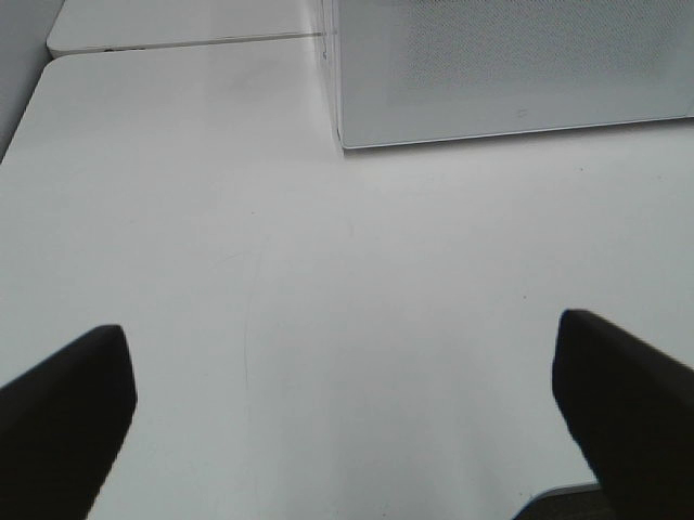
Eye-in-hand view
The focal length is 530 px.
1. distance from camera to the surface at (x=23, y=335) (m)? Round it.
~0.42 metres
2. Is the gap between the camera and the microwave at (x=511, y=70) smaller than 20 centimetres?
no
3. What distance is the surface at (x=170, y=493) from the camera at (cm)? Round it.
~34 centimetres
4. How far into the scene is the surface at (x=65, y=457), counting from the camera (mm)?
~95 millimetres
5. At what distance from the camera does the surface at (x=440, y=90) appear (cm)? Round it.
~50 centimetres
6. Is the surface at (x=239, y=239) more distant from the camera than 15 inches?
yes
